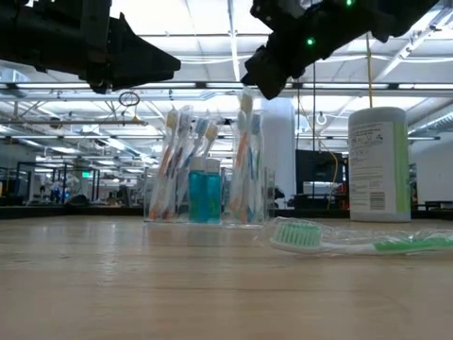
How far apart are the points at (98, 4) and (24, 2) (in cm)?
14.1
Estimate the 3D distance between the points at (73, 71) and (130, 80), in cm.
6.6
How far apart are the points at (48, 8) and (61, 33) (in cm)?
2.7
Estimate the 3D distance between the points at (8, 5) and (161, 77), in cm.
15.7
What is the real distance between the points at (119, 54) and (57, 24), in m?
0.068
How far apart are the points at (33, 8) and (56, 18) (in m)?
0.020
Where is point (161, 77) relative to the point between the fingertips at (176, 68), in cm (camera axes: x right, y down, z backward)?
-2.2, 0.8, -1.3
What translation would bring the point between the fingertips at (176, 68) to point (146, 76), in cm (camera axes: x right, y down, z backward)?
-3.9, 0.8, -0.8
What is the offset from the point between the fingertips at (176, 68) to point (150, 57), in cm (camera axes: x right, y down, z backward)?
-1.8, 0.2, 4.3
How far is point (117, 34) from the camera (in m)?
0.296
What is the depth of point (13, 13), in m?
0.287
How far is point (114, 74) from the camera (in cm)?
31.4
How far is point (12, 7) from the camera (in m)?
0.290
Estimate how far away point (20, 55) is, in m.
0.300
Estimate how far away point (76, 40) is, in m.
0.252
